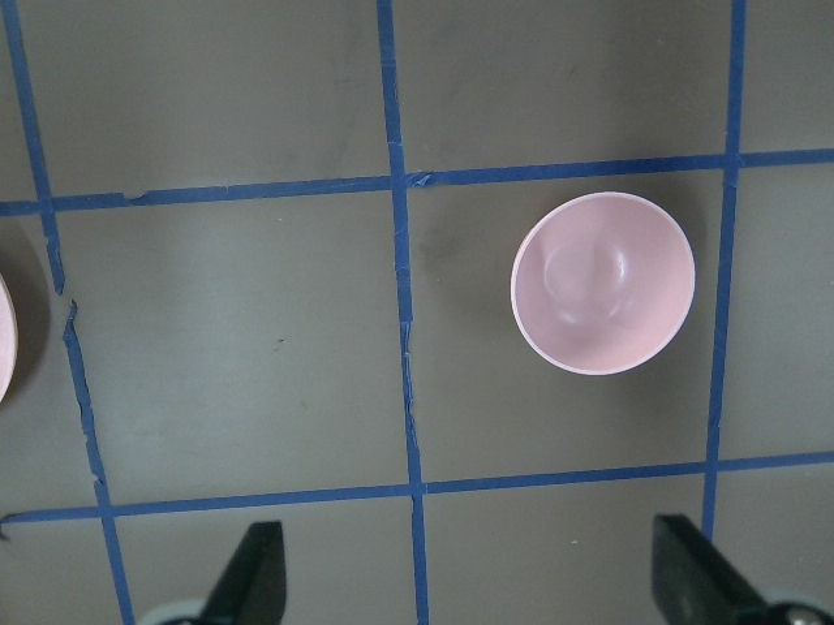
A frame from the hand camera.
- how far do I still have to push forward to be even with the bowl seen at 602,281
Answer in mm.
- ~282 millimetres
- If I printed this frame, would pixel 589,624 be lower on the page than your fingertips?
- Yes
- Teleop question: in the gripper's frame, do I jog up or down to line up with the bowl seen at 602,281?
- Up
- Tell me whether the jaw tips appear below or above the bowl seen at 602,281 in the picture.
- Below
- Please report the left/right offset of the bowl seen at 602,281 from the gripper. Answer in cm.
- Right: 12 centimetres
